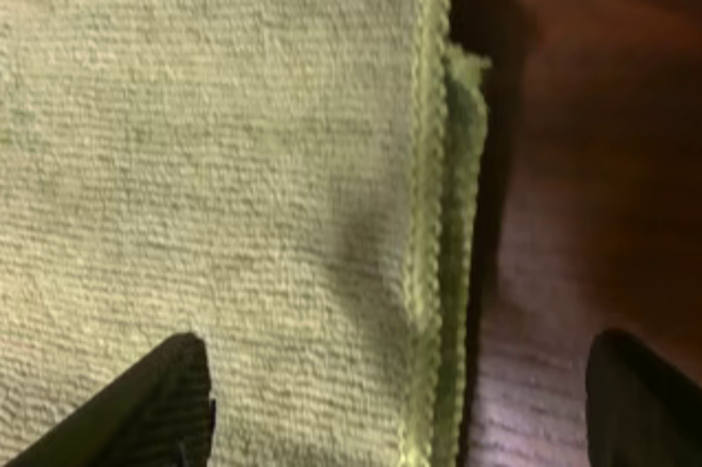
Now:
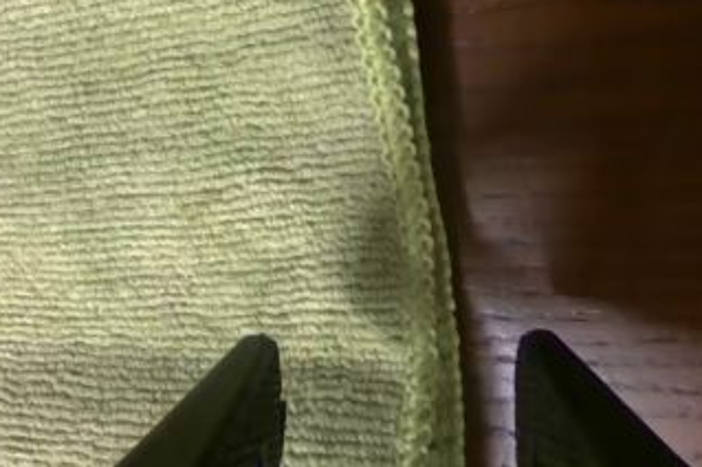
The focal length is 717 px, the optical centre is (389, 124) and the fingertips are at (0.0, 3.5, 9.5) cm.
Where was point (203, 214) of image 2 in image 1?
[231, 278]
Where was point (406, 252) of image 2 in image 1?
[411, 364]
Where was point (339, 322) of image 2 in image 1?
[338, 416]
